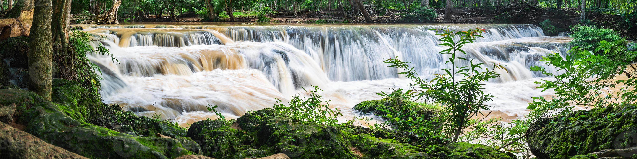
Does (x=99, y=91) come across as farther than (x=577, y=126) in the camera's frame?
Yes

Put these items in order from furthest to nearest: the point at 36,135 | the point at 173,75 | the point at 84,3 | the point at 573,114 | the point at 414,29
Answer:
1. the point at 84,3
2. the point at 414,29
3. the point at 173,75
4. the point at 573,114
5. the point at 36,135

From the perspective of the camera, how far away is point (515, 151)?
369 centimetres

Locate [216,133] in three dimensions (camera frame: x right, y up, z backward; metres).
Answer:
(-0.85, -0.45, -2.93)

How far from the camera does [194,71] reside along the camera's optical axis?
8547 mm

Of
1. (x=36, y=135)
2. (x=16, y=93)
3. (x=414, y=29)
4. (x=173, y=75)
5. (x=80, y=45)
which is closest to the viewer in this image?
(x=36, y=135)

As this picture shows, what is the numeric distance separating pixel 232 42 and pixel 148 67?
3398mm

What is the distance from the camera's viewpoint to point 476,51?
1229cm

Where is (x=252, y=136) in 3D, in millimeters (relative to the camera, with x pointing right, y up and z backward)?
(-597, -518, -3158)

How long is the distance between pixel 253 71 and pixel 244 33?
10.0 feet

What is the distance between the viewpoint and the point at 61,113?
265 cm

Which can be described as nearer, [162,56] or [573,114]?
[573,114]

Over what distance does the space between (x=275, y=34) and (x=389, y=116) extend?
894cm

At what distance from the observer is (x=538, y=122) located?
12.5ft

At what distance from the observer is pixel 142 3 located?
2250 centimetres

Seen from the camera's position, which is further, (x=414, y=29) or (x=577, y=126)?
(x=414, y=29)

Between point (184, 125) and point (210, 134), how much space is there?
291cm

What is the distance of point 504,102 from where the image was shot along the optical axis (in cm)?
853

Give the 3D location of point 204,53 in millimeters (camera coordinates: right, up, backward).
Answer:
(-3071, 703, -9438)

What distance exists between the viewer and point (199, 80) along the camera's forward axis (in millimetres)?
8148

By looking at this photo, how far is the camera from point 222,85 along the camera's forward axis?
7992mm

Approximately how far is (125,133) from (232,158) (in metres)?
1.09

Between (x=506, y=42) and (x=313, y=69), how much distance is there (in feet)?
29.6
